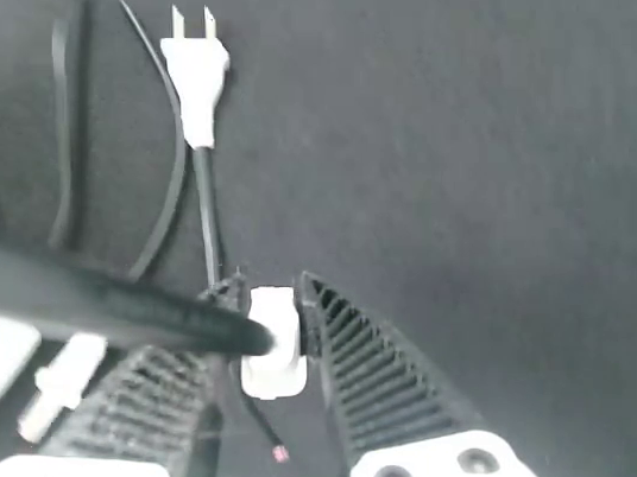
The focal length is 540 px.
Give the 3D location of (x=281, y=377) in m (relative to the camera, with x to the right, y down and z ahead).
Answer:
(-0.008, 0.031, 0.119)

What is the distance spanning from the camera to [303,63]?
0.723 feet

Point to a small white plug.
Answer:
[275, 354]

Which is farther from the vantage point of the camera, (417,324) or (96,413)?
(417,324)

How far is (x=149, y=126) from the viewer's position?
0.701ft

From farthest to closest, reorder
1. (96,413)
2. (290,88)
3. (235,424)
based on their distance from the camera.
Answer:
(290,88)
(235,424)
(96,413)

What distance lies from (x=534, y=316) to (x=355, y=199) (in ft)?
0.26

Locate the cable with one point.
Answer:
(117, 305)

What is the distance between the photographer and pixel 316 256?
206 mm

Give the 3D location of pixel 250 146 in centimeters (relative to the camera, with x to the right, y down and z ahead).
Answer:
(-2.7, -3.7, 21.4)

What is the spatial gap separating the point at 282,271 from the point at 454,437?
12.9 centimetres

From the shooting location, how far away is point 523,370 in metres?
0.20

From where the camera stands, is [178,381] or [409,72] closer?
[178,381]

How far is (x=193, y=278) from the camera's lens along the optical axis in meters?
0.20

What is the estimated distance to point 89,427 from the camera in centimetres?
8.5

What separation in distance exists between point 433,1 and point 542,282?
0.12 metres

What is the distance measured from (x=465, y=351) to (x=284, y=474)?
3.07 inches

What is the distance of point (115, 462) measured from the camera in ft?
0.25

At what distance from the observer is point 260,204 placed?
20.9 cm
